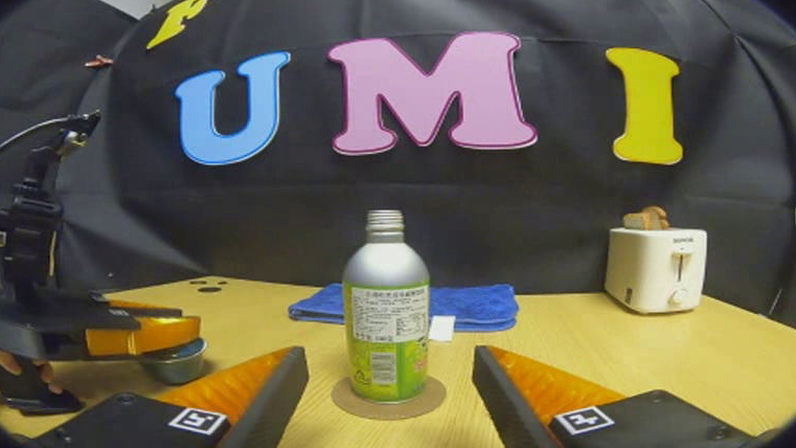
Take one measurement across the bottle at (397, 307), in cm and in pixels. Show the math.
Physical size ≈ 6.6 cm
Edges: (343, 307), (430, 307)
Size in pixels = 430 - 343 = 87 px
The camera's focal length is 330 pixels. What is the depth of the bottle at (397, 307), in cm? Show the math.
Depth = focal length × physical size / size in pixels = 330 × 6.6 / 87 = 25.0 cm
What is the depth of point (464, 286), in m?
0.611
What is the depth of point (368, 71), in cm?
56.1
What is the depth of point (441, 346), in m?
0.377
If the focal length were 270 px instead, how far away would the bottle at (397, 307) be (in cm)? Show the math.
Depth = focal length × physical size / size in pixels = 270 × 6.6 / 87 = 20.5 cm
